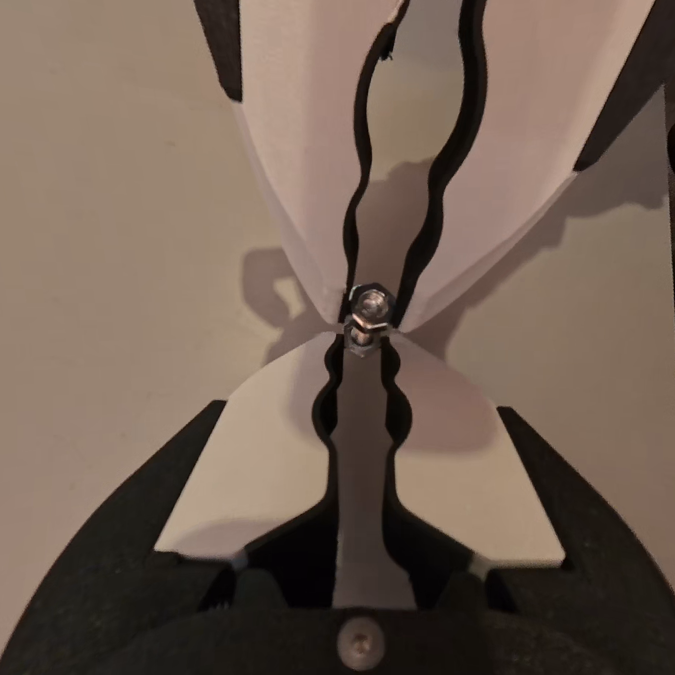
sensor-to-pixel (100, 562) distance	6.1 cm.
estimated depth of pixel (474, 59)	7.4 cm.
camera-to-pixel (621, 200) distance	27.2 cm.
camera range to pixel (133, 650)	4.7 cm.
